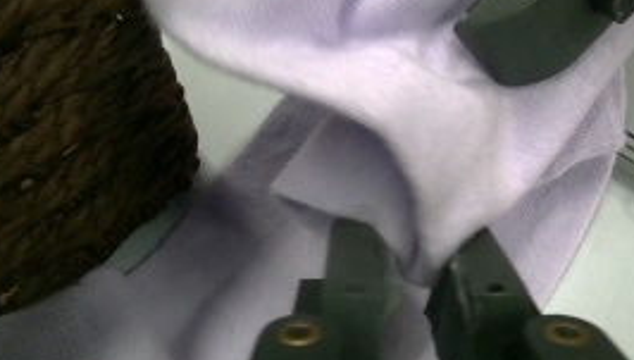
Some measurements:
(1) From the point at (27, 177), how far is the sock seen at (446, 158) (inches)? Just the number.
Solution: 2.8
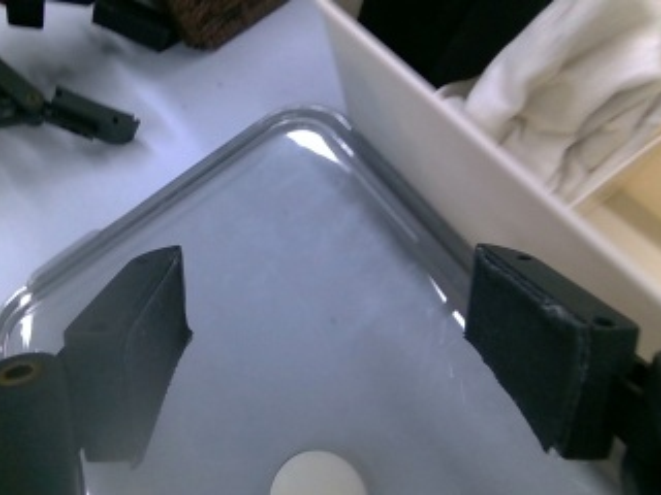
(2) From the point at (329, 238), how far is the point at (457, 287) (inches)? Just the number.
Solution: 2.2
